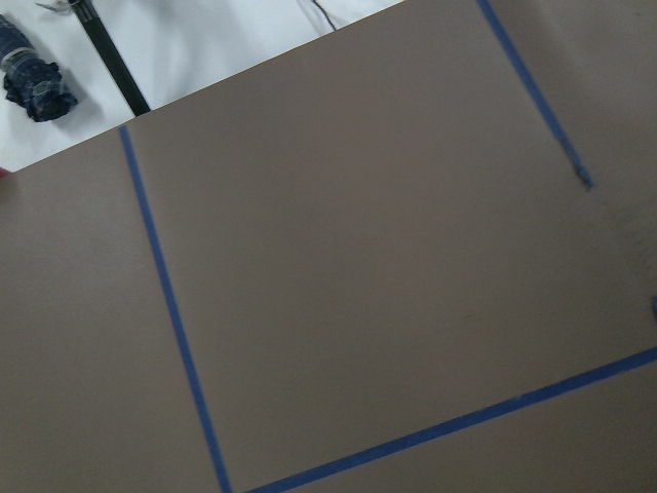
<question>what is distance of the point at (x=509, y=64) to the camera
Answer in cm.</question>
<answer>45.8</answer>
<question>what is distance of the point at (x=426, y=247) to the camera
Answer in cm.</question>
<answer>43.6</answer>
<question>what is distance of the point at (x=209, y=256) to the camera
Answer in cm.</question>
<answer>47.3</answer>
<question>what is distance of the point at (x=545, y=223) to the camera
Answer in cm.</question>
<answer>42.2</answer>
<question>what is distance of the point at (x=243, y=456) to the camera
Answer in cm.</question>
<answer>42.8</answer>
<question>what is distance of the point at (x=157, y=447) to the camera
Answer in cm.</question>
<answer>44.3</answer>
